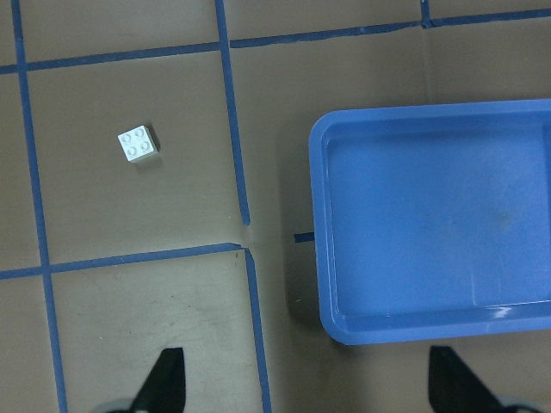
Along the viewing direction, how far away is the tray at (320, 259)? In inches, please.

Roughly 17.7 inches from the viewpoint.

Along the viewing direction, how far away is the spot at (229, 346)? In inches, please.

Roughly 18.9 inches from the viewpoint.

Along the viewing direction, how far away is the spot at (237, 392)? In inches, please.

Roughly 18.9 inches from the viewpoint.

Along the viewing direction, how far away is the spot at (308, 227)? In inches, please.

Roughly 19.0 inches from the viewpoint.

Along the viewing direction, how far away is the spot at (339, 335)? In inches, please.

Roughly 17.7 inches from the viewpoint.

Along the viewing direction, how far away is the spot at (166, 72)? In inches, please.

Roughly 18.8 inches from the viewpoint.

